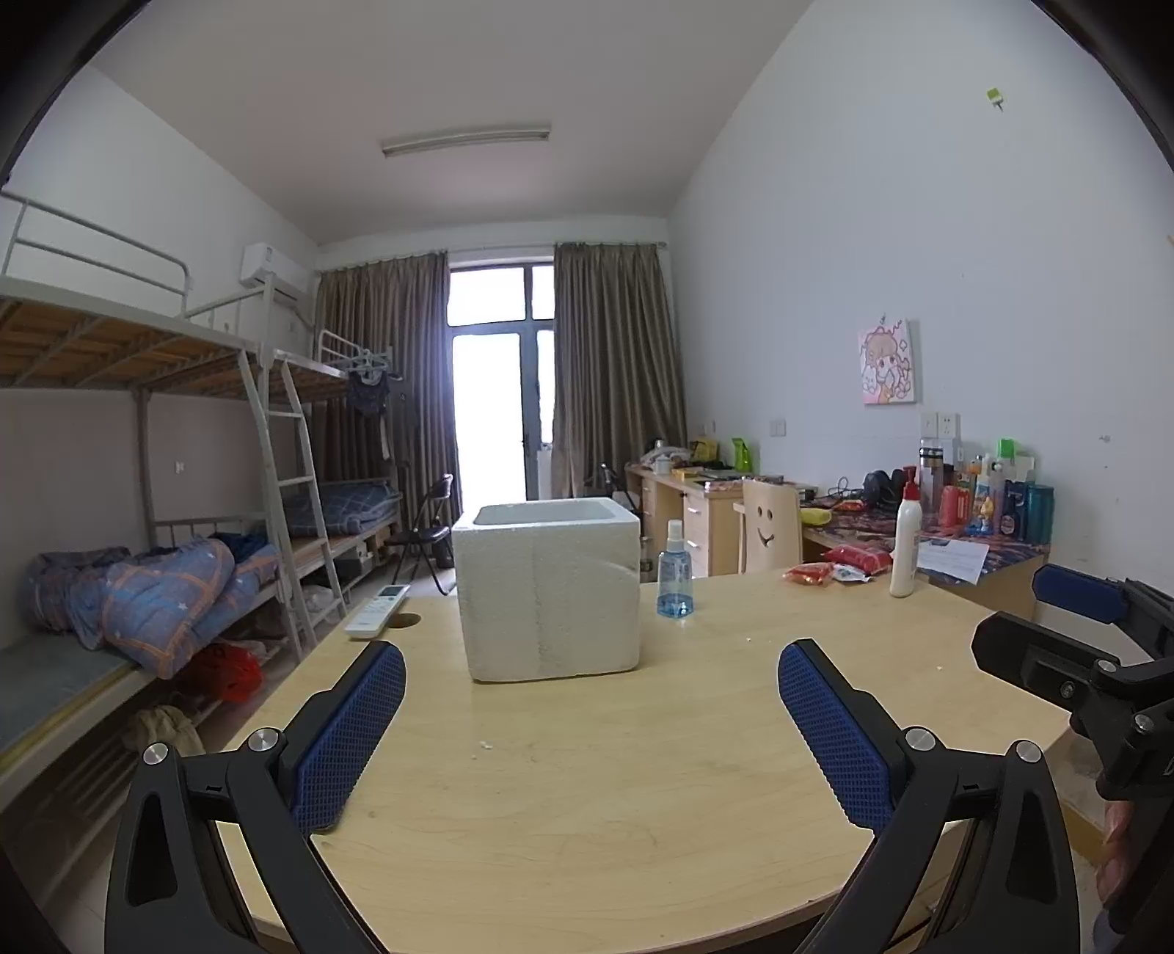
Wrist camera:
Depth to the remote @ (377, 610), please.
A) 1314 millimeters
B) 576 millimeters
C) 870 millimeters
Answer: B
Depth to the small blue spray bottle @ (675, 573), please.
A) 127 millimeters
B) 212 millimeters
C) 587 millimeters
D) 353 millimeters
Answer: C
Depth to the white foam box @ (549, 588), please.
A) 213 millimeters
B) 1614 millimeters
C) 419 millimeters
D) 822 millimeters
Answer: C
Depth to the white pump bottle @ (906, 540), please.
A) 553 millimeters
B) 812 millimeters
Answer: A
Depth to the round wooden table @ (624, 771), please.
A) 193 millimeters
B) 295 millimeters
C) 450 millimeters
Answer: B
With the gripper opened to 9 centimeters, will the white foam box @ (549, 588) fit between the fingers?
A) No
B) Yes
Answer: A
